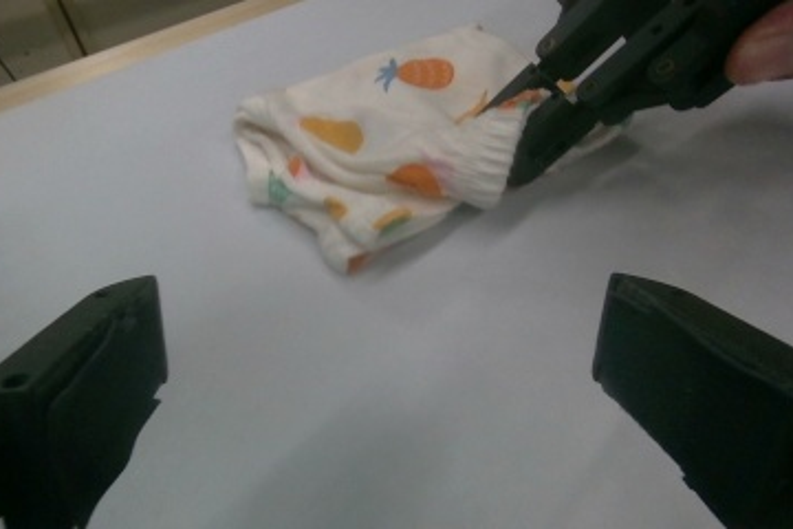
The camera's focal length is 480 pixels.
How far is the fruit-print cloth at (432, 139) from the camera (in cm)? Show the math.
Actual size ≈ 12.2 cm
Opposite edges: (255, 201), (534, 104)
Apparent size = √((534 − 255)² + (201 − 104)²) = 295 px
Distance from the camera = focal length × actual size / apparent size = 480 × 12.2 / 295 = 19.9 cm
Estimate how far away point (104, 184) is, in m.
0.236
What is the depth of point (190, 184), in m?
0.230
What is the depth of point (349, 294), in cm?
17.5
